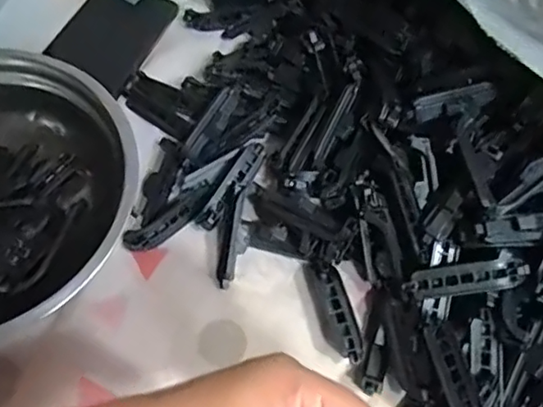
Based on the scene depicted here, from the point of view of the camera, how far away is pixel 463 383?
0.337 m

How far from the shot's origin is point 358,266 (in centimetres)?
40.8

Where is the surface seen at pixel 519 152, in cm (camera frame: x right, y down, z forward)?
(16.6, -3.4, 38.3)

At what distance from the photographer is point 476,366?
35.2 centimetres

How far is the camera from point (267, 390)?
0.657 feet

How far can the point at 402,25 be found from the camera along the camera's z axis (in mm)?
440

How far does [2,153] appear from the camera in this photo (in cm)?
41.2

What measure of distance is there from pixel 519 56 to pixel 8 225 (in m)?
0.341

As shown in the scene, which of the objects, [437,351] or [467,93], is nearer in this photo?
[437,351]

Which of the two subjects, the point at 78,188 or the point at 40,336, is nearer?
the point at 40,336

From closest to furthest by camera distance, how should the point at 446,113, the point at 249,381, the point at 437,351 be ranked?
the point at 249,381 → the point at 437,351 → the point at 446,113

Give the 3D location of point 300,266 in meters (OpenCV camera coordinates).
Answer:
(0.021, 0.045, 0.411)

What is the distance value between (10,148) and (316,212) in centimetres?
22.7

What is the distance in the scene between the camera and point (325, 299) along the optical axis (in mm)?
389

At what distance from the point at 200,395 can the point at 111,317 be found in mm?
191

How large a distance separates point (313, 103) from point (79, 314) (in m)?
0.225

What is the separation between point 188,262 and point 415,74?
8.56 inches

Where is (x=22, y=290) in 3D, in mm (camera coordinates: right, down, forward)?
(-157, 55, 362)

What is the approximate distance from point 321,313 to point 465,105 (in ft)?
0.566

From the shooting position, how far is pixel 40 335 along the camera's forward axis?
365 mm

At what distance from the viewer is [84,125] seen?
42.7cm

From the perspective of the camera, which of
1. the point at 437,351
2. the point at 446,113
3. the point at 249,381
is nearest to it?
the point at 249,381
